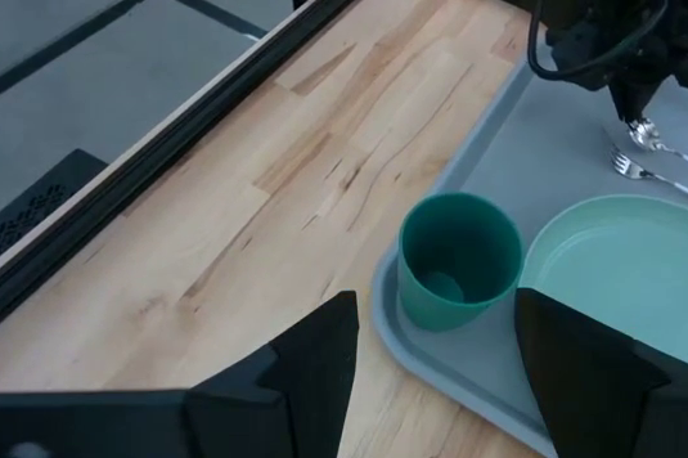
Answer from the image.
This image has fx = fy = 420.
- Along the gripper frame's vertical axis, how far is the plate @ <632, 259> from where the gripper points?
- The up/down offset of the plate @ <632, 259> from the tool axis, in the gripper frame, is 9.2 centimetres down.
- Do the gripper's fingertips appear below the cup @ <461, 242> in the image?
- Yes.
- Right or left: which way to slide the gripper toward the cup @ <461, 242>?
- The lateral correction needed for the cup @ <461, 242> is to the right.
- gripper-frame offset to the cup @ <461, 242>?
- In gripper coordinates, the offset from the fingertips to the cup @ <461, 242> is 3.7 centimetres right, 5.6 centimetres down and 19.6 centimetres forward.
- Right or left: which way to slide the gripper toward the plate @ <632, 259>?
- The lateral correction needed for the plate @ <632, 259> is to the right.
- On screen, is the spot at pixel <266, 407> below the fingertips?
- Yes.
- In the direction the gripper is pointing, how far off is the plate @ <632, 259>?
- In the pointing direction, the distance still to close between the jaws and the plate @ <632, 259> is 25.0 centimetres.
